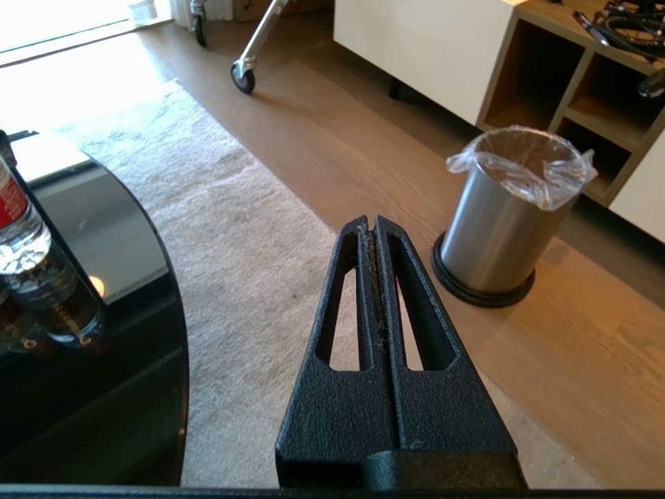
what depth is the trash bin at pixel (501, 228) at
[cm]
81.8 cm
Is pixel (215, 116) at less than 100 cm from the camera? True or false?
False
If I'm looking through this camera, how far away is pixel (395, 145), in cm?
133.0 cm
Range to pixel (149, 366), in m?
0.369 m
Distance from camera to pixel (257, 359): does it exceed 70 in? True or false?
False
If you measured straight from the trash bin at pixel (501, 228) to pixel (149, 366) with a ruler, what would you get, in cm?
65.3 cm
